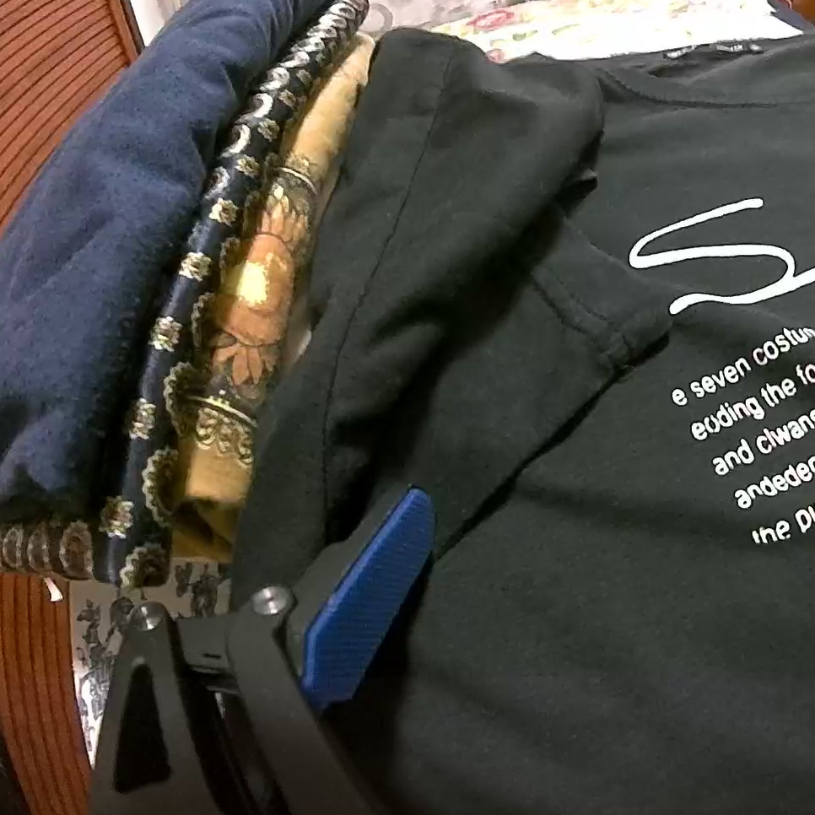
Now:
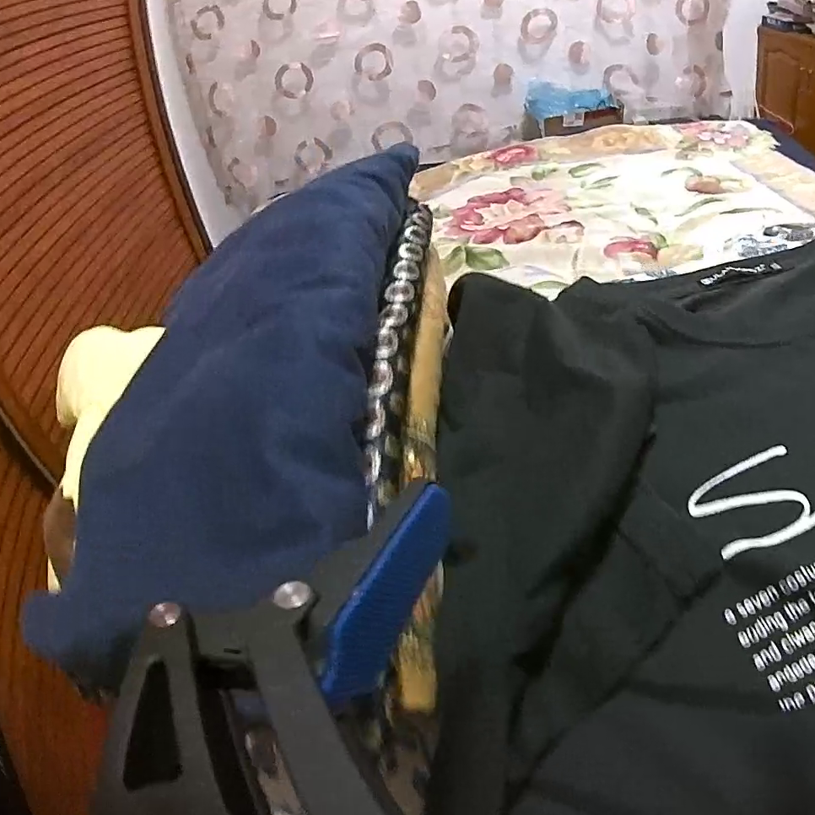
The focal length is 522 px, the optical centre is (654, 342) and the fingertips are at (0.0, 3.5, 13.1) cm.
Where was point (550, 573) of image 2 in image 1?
[408, 309]
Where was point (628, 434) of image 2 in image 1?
[553, 162]
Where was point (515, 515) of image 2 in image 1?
[393, 243]
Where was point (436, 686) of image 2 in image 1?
[250, 477]
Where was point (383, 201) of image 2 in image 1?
out of view
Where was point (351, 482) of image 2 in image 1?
[187, 189]
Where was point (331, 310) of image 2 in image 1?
[211, 34]
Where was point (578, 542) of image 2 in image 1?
[459, 272]
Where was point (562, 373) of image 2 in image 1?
[477, 99]
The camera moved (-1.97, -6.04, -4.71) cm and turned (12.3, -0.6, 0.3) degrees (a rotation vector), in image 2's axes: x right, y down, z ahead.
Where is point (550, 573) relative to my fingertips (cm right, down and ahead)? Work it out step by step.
Match in image 1: (408, 309)
Lens distortion: too large to triangulate
Estimated depth: about 16.6 cm
Right of the camera: about -3.6 cm
Down from the camera: about 8.0 cm
From the fingertips = (right, down, depth) - fingertips = (-3.6, 8.0, 16.6) - (0.0, 3.5, 13.1) = (-3.6, 4.5, 3.5) cm
Between the fingers? no
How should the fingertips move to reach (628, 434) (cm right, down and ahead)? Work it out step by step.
Match in image 1: (553, 162)
Lens distortion: small
Corrected for the turn = (553, 162) rotated by (-12.3, 0.6, -0.3) degrees = (563, 281)
Shift in y = 281 - 434 = -153 px
Pixels from centre = 281 - 342 = -61 px
Depth = (focal length * move down - pixels from centre * move ahead) / shift = (522 * (-6.04) - (-61) * (-4.71)) / (-153) = (-3152.88 - 287.31) / (-153) = -3440.19 / (-153) = 22.5 cm
Right of the camera = (x - centre x) * depth / focal length = (628 - 654) * 22.5 / 522 = -1.1 cm
Down from the camera = (y - centre y) * depth / focal length = (434 - 342) * 22.5 / 522 = 4.0 cm
From the fingertips = (right, down, depth) - fingertips = (-1.1, 4.0, 22.5) - (0.0, 3.5, 13.1) = (-1.1, 0.5, 9.4) cm
Between the fingers? no
